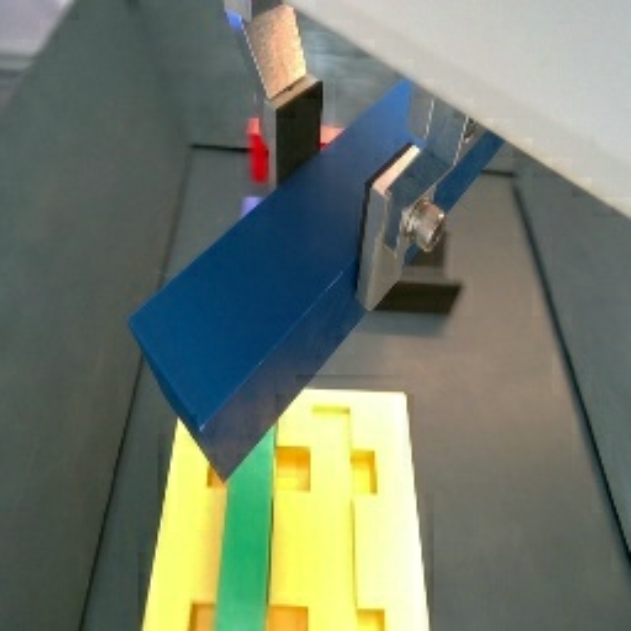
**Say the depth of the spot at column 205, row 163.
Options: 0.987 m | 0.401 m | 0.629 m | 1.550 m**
0.629 m

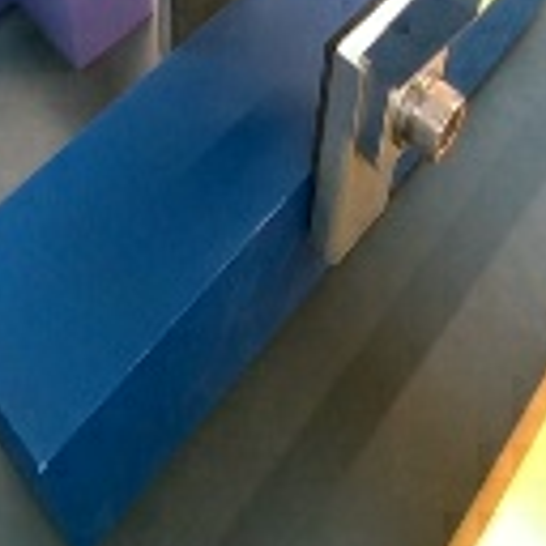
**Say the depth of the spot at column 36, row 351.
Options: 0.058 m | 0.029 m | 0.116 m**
0.116 m

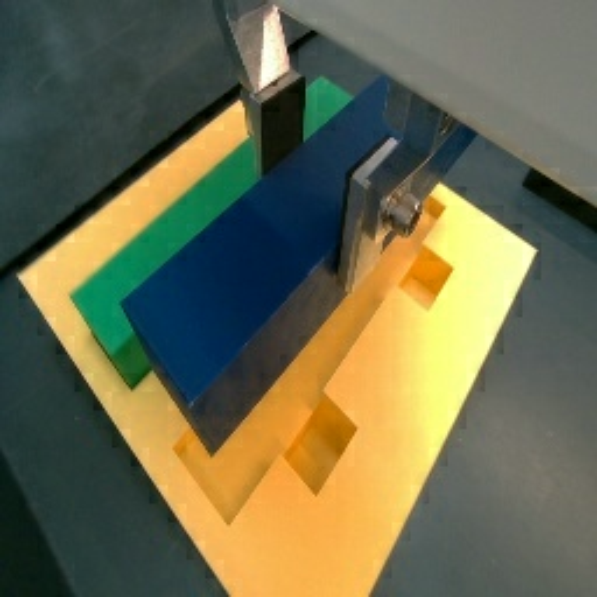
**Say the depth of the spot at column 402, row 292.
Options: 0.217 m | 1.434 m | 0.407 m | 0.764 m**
0.217 m

